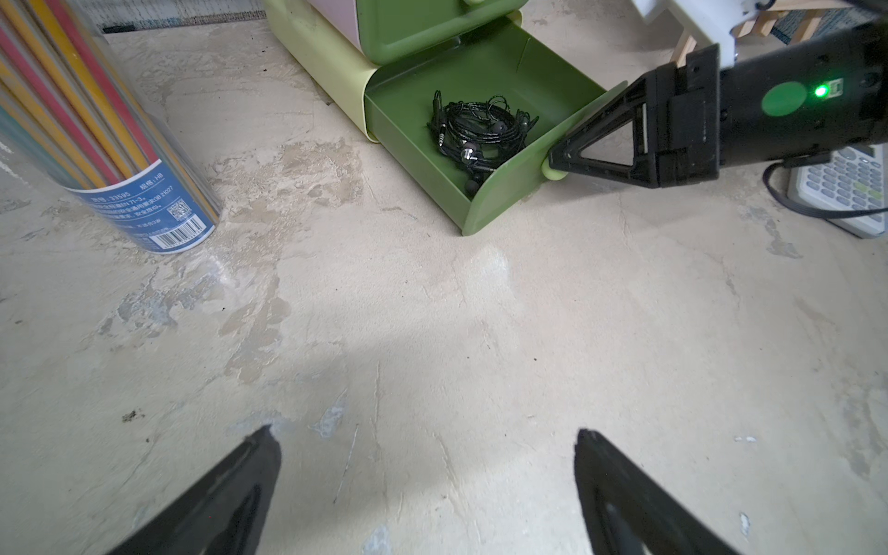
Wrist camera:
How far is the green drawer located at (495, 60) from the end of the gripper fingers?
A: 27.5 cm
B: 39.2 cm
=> B
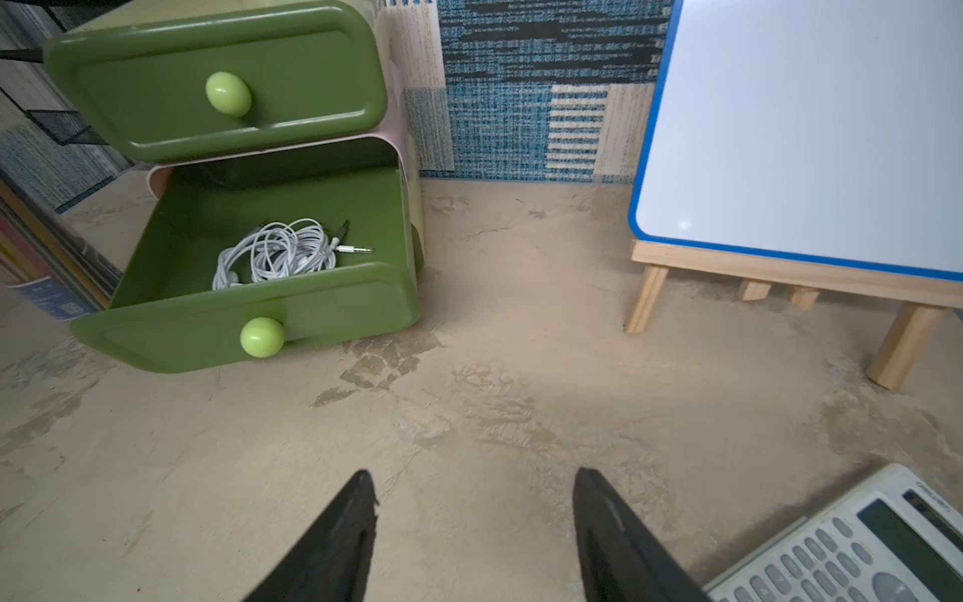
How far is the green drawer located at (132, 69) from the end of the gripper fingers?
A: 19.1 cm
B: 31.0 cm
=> B
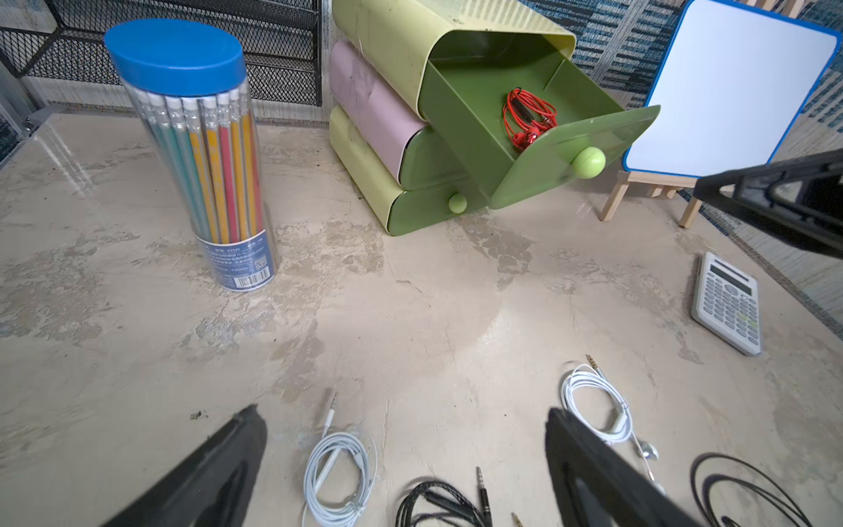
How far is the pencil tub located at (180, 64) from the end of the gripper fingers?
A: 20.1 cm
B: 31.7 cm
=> A
